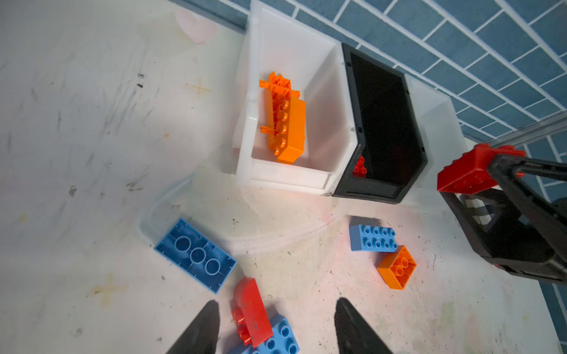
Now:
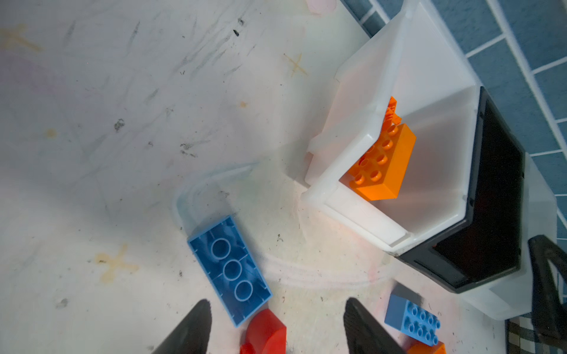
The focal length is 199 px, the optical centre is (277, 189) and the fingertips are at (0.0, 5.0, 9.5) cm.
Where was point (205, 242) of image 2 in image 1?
[171, 245]
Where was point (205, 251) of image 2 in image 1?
[173, 252]
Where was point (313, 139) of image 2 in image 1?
[233, 137]
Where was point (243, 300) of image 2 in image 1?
[215, 273]
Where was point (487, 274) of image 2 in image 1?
[410, 177]
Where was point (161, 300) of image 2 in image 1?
[154, 302]
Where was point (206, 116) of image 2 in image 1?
[139, 156]
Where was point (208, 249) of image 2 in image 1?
[174, 248]
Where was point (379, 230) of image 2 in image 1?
[307, 180]
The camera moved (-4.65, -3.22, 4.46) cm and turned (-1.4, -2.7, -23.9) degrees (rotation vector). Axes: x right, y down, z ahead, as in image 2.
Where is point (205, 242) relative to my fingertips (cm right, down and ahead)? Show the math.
Match in image 1: (171, 245)
Lens distortion: small
Without the rotation = (171, 245) rotated by (1.4, 2.7, 23.9) degrees = (171, 194)
Disparity in y = 194 - 242 = -48 px
Pixels from centre = 194 - 189 = 5 px
Depth = (focal length × move down - pixels from centre × move ahead) / disparity = (199 × (-3.22) - 5 × 4.46) / (-48) = (-640.78 - 22.3) / (-48) = -663.08 / (-48) = 13.8 cm
Right of the camera ≈ -5.0 cm
Down from the camera ≈ 3.4 cm
From the fingertips = (right, down, depth) - fingertips = (-5.0, 3.4, 13.8) - (0.0, 5.0, 9.5) = (-5.0, -1.6, 4.3) cm
Between the fingers? no
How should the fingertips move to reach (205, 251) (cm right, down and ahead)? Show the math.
Match in image 1: (173, 252)
Lens distortion: small
Without the rotation = (173, 252) rotated by (1.4, 2.7, 23.9) degrees = (170, 201)
Disparity in y = 201 - 251 = -50 px
Pixels from centre = 201 - 189 = 12 px
Depth = (focal length × move down - pixels from centre × move ahead) / disparity = (199 × (-3.22) - 12 × 4.46) / (-50) = (-640.78 - 53.52) / (-50) = -694.3 / (-50) = 13.9 cm
Right of the camera ≈ -5.0 cm
Down from the camera ≈ 4.1 cm
From the fingertips = (right, down, depth) - fingertips = (-5.0, 4.1, 13.9) - (0.0, 5.0, 9.5) = (-5.0, -0.9, 4.4) cm
Between the fingers? no
